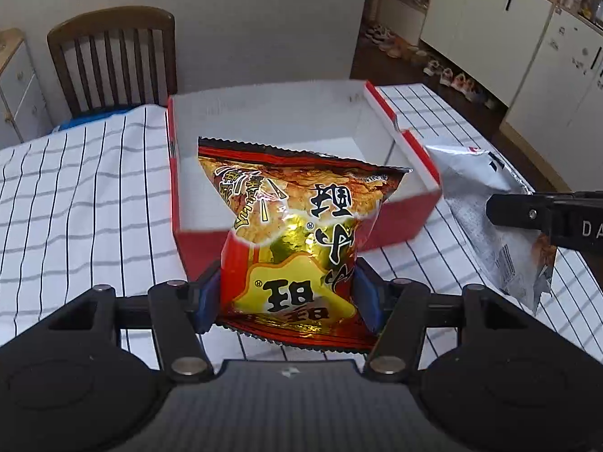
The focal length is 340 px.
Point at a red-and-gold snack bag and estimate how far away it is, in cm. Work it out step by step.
Position in the image: (306, 211)
Edges: (273, 339), (304, 152)
Apparent size = √((304 - 273)² + (339 - 152)²) = 190 px
Real size ≈ 7.5 cm
Distance = focal length · real size / apparent size = 340 · 7.5 / 190 = 13.4 cm
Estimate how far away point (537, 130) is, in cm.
165.0
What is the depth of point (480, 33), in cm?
184.0
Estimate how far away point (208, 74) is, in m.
1.190
